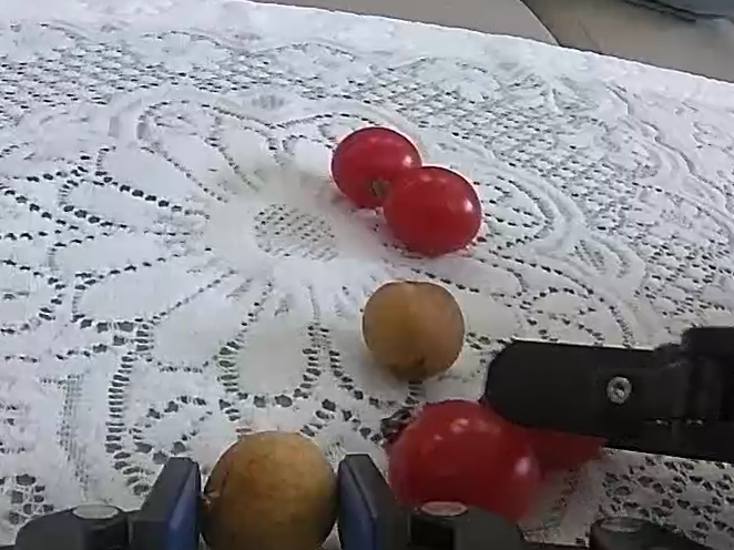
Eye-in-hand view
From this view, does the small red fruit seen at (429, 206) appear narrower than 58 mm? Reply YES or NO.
YES
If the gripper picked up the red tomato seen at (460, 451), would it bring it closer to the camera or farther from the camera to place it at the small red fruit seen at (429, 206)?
Farther
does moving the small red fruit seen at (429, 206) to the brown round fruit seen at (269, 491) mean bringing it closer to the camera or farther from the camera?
Closer
